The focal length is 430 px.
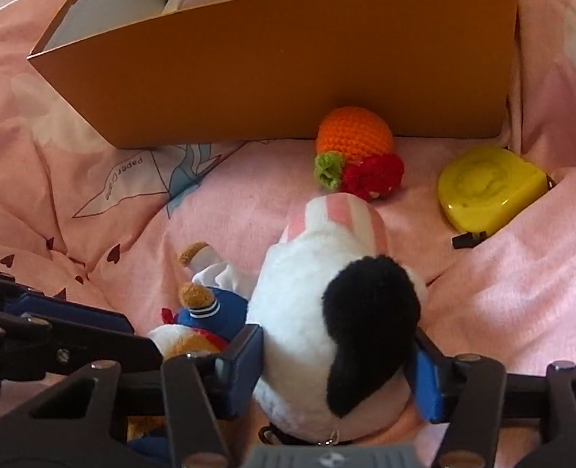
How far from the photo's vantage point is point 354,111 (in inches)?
9.11

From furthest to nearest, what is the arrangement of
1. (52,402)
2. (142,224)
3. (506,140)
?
(142,224) → (506,140) → (52,402)

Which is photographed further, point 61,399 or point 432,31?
point 432,31

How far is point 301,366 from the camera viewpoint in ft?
0.434

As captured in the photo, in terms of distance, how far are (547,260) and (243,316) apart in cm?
13.9

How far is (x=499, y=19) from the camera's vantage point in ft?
0.530

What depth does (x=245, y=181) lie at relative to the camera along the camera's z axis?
0.277 m

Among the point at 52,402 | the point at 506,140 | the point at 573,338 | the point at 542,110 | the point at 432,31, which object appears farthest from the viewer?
the point at 506,140

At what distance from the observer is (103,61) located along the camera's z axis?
23.8 centimetres

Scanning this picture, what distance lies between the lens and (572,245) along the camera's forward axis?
0.165 m

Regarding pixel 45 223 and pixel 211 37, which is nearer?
pixel 211 37

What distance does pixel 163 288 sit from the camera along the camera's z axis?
26.2 cm

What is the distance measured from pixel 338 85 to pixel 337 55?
0.073ft

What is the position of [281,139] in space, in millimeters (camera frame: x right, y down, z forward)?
(-5, -63, 289)

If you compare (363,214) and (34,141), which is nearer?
(363,214)

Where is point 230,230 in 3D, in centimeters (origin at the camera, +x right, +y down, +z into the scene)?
(-3.4, -0.2, 26.2)

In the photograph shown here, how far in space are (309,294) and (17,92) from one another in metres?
0.365

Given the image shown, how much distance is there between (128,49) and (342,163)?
140 millimetres

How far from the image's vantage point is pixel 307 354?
132mm

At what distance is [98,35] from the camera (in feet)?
0.711

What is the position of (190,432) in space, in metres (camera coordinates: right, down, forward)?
(-0.017, 0.033, 0.068)

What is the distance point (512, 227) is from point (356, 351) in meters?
0.117
